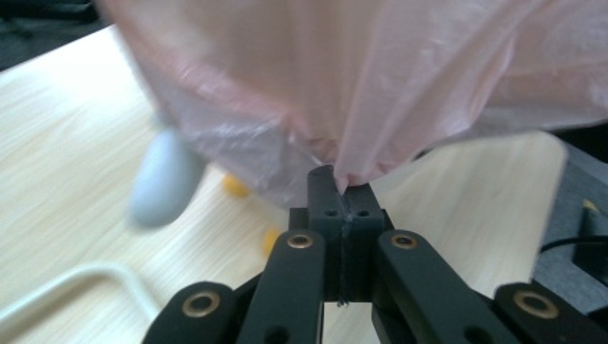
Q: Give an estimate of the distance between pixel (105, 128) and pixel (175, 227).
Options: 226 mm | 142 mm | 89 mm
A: 142 mm
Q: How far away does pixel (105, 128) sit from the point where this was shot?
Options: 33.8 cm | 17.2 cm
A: 33.8 cm
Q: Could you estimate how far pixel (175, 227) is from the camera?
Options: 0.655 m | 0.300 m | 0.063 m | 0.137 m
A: 0.300 m
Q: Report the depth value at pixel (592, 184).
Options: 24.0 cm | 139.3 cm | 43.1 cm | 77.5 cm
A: 139.3 cm
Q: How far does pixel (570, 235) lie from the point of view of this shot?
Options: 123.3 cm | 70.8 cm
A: 123.3 cm
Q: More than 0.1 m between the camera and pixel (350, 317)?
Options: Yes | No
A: Yes
